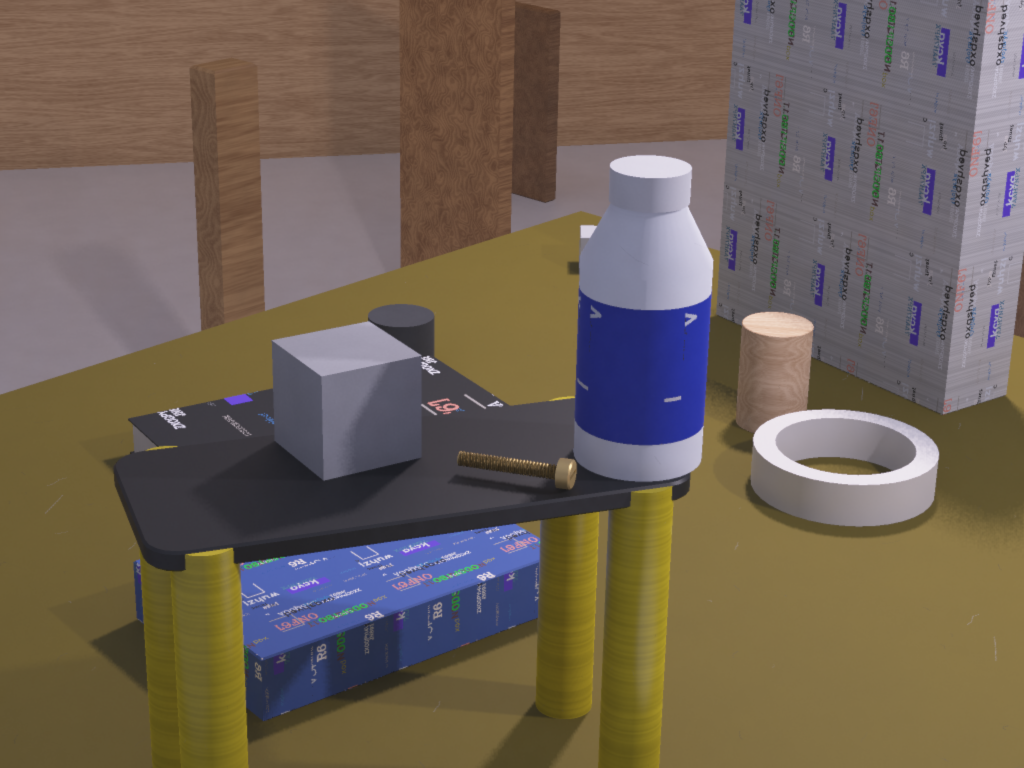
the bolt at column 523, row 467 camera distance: 0.737 m
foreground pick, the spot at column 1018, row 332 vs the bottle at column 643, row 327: the bottle at column 643, row 327
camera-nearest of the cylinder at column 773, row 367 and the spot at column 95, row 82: the cylinder at column 773, row 367
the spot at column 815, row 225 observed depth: 1.225 m
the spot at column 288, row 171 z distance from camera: 4.430 m
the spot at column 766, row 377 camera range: 1.125 m
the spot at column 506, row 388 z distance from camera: 1.197 m
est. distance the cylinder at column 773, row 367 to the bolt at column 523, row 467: 0.413 m
